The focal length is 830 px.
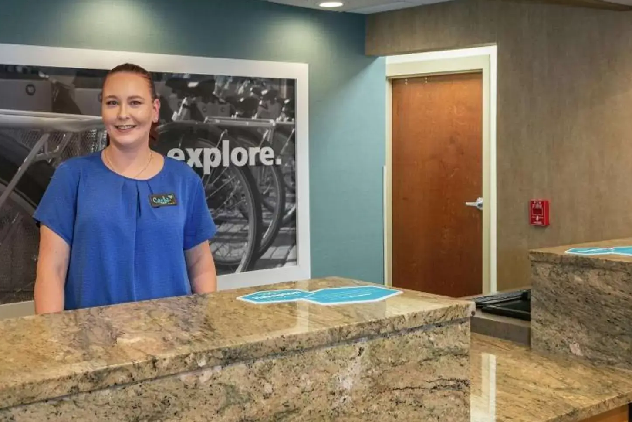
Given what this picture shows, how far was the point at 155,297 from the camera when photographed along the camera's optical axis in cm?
235

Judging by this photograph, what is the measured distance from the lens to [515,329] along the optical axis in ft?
9.40

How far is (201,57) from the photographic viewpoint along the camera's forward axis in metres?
4.48

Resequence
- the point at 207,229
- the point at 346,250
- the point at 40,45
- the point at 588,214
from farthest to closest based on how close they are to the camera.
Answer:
the point at 346,250, the point at 588,214, the point at 40,45, the point at 207,229

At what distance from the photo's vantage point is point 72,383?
1086 mm

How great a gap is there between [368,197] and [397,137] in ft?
2.95

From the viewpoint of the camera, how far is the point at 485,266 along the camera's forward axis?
228 inches

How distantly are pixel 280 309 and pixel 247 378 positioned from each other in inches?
9.4

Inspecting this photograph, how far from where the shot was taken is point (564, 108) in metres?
4.61

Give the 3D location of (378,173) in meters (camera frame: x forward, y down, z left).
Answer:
(5.59, -0.25, -0.40)

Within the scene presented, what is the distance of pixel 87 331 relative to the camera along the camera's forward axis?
1.30 m

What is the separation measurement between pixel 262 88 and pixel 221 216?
79 centimetres

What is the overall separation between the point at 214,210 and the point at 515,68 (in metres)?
1.84

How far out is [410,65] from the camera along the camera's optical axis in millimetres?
6092

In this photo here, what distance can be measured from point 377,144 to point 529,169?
1.12 metres

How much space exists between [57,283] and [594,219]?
312cm

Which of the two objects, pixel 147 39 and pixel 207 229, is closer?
pixel 207 229

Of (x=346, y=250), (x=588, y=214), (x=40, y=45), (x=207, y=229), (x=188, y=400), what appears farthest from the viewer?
(x=346, y=250)

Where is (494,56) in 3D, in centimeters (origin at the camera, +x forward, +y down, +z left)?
(575, -103, -117)

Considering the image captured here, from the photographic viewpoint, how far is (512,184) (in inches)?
191

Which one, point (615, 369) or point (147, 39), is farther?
point (147, 39)

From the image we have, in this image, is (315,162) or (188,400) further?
(315,162)

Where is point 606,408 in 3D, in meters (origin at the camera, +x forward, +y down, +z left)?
(2.23, 0.49, -0.72)
